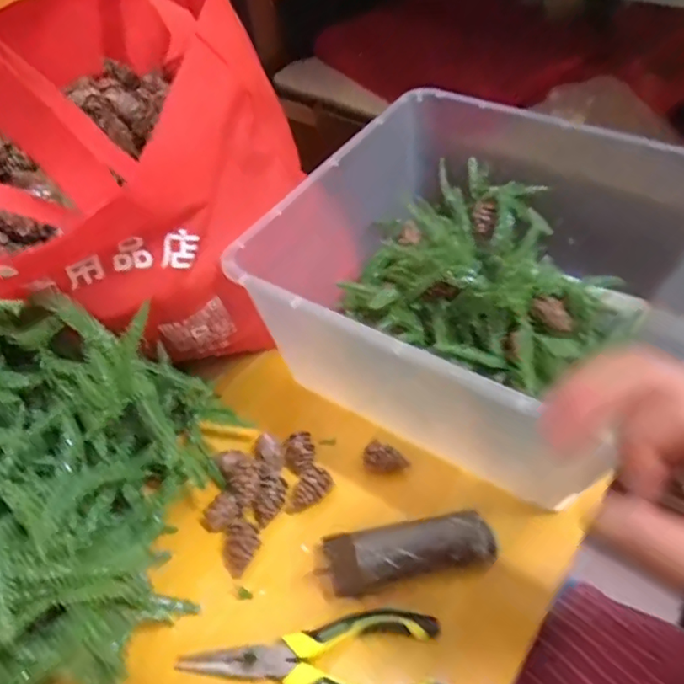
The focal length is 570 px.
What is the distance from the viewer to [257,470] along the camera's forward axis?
41.7cm

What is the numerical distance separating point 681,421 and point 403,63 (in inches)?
24.82

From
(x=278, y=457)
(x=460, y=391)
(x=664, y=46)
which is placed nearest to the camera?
(x=460, y=391)

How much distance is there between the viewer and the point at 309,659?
1.147 ft

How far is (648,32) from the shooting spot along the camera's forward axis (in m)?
0.524

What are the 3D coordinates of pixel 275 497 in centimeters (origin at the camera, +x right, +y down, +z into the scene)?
(-4.8, 11.3, 41.5)

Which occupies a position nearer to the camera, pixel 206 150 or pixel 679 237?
pixel 206 150

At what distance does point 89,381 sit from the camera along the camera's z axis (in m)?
0.347

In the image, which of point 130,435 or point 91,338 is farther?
point 130,435

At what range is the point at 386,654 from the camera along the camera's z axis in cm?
36.2

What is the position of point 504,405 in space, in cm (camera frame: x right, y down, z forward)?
(9.0, 3.5, 31.2)

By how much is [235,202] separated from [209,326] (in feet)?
0.312

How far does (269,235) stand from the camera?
422mm

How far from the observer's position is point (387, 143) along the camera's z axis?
527mm

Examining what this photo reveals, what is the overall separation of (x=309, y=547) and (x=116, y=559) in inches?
5.16

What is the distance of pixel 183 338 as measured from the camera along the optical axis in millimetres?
431

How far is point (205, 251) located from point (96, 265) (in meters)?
0.069

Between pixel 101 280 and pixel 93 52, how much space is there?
34.1 centimetres

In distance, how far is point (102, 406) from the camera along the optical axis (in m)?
0.348

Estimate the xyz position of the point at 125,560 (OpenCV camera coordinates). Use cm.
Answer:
(-12.5, 12.6, 32.8)

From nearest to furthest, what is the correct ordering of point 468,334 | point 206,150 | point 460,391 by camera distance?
point 460,391, point 206,150, point 468,334

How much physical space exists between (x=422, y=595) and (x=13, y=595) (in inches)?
9.63

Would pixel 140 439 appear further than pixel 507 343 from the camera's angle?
No
